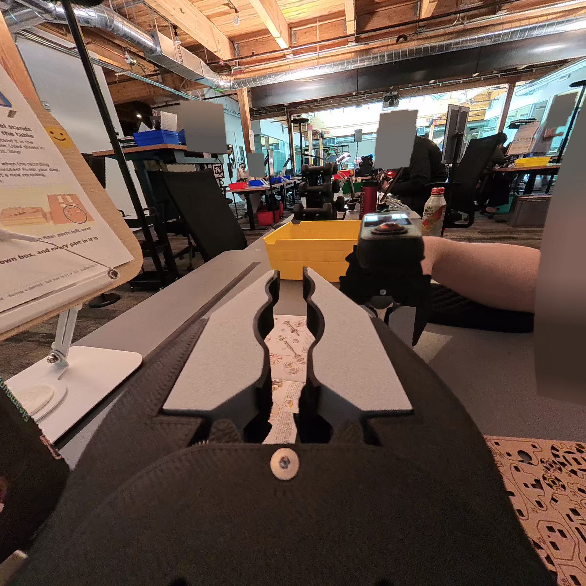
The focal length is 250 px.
Depth to the sheet near (539, 491), please. I need it in mm. Roughly is fine. Return JSON.
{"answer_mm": 185}

Which is the more distant of the yellow bin near (310, 250) and the booklet near (287, 349)? Return JSON.
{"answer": "yellow bin"}

Depth-wise, which is further back, the sign board near (47, 206) or pixel (551, 32)? Return JSON.
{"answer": "pixel (551, 32)"}

Find the depth of pixel (208, 465). I need it in mm. Roughly is fine. Return JSON.
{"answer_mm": 50}

Depth-wise, pixel (22, 392) or pixel (85, 29): which comes first? Return JSON.
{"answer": "pixel (22, 392)"}

Pixel (554, 34) — depth (mm)? Roughly is fine. Return JSON.
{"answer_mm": 4054}

In terms of depth, which comes first from the camera: pixel (140, 169) or pixel (46, 210)? Return JSON.
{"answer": "pixel (46, 210)"}

